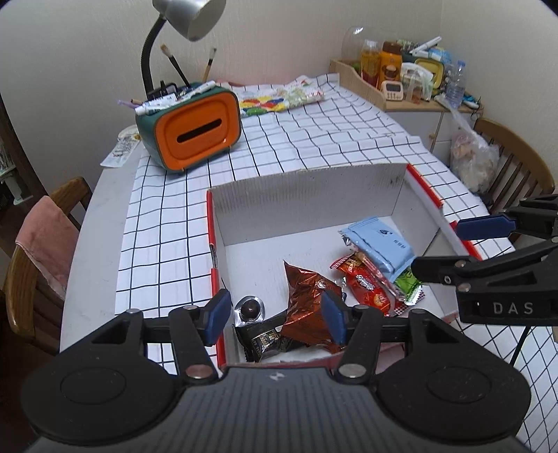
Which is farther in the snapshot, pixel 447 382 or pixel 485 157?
pixel 485 157

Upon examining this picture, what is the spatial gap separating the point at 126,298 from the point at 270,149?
415 mm

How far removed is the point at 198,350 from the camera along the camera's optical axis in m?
0.069

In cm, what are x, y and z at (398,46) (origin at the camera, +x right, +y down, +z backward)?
(40.2, -61.2, -63.0)

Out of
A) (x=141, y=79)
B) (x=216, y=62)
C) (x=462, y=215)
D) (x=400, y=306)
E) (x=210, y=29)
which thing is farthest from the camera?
(x=216, y=62)

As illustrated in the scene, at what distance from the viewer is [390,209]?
1.304ft

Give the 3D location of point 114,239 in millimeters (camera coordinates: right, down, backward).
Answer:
(-287, 14, -401)

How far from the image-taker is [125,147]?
2.012 ft

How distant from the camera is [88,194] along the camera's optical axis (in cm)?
57.9

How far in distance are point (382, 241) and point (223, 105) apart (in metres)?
0.399

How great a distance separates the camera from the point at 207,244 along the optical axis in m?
0.388

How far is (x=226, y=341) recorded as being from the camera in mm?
203

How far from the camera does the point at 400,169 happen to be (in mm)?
337

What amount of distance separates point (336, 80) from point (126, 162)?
2.452 ft

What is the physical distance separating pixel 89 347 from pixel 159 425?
0.038m

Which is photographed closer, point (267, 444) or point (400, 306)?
point (267, 444)

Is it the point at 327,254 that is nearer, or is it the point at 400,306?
the point at 400,306

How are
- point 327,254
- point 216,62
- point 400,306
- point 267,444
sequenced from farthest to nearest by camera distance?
point 216,62, point 327,254, point 400,306, point 267,444

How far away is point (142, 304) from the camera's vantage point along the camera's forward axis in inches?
12.60

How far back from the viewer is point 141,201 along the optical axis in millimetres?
457

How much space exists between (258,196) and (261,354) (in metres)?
0.191

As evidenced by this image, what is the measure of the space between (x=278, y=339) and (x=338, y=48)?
987 mm

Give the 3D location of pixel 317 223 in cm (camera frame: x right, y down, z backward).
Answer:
(6.2, -1.3, -38.8)
